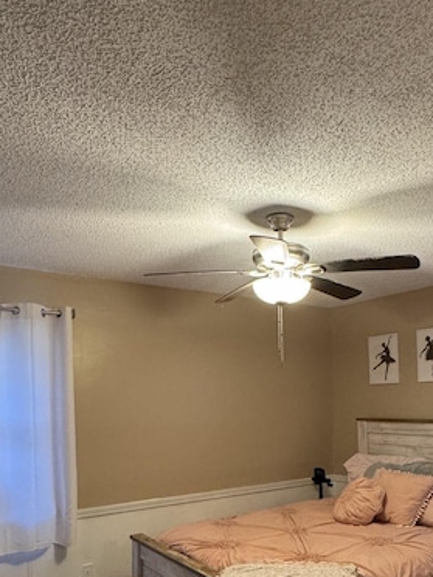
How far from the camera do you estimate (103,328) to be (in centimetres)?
389

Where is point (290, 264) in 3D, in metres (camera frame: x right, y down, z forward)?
(0.39, -0.09, 2.55)

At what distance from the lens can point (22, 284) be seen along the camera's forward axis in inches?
145

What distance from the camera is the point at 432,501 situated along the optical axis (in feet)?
9.86

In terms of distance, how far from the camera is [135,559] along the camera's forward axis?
3.06 metres

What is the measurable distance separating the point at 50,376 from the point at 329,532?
7.07 ft

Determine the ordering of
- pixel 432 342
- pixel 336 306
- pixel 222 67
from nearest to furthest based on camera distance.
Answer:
1. pixel 222 67
2. pixel 432 342
3. pixel 336 306

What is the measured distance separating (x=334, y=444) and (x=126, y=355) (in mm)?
2306

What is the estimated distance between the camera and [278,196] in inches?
95.7

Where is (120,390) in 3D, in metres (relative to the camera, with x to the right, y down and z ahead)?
(-0.72, 0.82, 3.85)

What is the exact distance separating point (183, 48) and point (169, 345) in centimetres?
287

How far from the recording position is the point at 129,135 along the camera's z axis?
6.39 ft

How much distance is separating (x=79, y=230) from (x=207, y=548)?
192 centimetres

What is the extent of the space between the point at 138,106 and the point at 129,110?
0.05 metres

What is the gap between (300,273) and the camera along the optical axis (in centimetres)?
258

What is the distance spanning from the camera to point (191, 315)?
4.27m

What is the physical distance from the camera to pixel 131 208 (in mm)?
2609

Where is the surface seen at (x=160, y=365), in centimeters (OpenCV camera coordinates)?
(-43, 66, 405)

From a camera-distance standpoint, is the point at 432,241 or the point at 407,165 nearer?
the point at 407,165

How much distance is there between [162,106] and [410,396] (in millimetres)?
3359

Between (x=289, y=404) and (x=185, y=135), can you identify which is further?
(x=289, y=404)

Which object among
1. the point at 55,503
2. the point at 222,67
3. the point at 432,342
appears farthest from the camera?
the point at 432,342

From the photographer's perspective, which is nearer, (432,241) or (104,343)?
(432,241)
